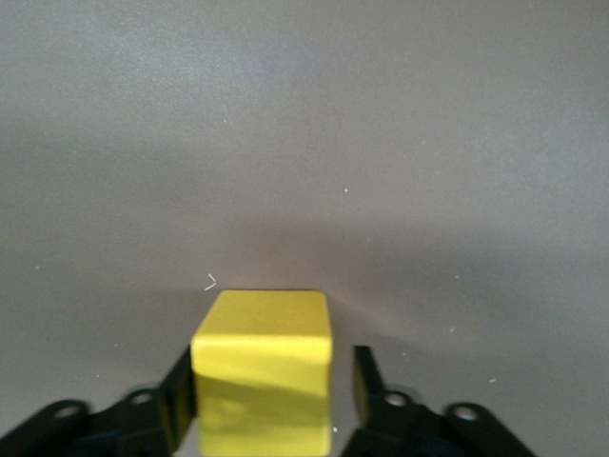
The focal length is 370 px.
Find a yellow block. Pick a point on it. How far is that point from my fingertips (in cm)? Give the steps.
Where the fingertips would meet: pixel (282, 364), depth ≈ 16.4 cm
Yellow block: pixel (261, 347), depth ≈ 13.0 cm
Forward = object depth - fingertip depth = 13.0 - 16.4 = -3.4 cm
Right of the fingertips ≈ -0.5 cm
Down from the fingertips ≈ -1.8 cm
Distance = √(forward² + right² + down²) = √((-3.4)² + (-0.5)² + (-1.8)²) = 3.9 cm
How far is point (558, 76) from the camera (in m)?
0.15
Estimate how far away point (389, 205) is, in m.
0.17
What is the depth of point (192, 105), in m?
0.16
